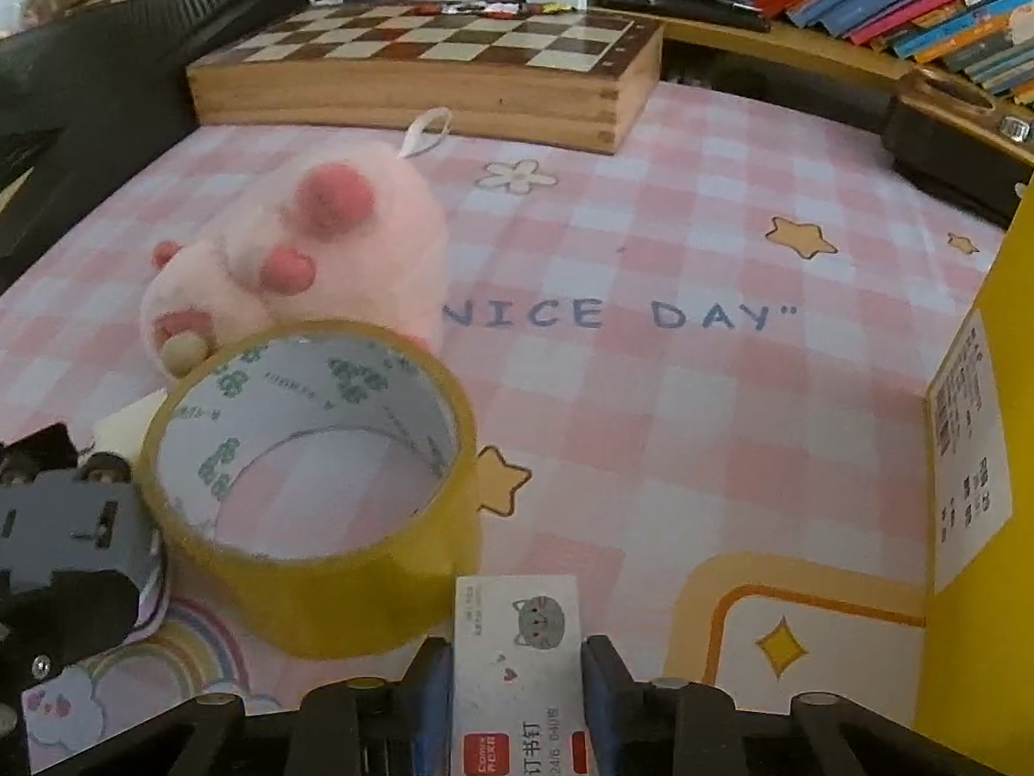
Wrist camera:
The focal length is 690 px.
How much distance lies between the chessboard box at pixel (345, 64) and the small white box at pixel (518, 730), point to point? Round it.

Best guess: 14 in.

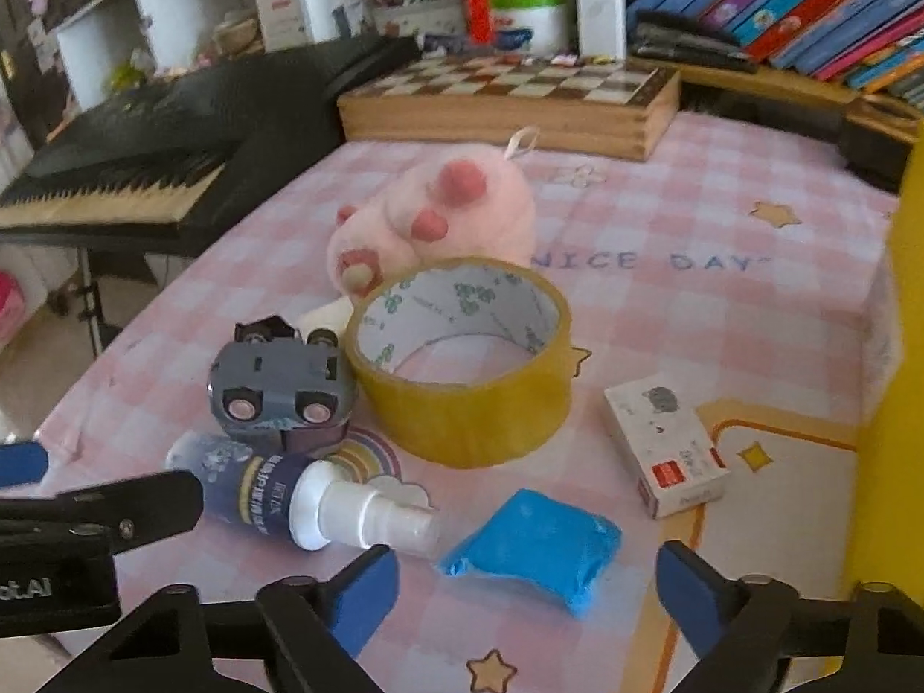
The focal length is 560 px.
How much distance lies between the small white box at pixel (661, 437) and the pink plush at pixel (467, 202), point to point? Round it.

Best guess: 5 in.

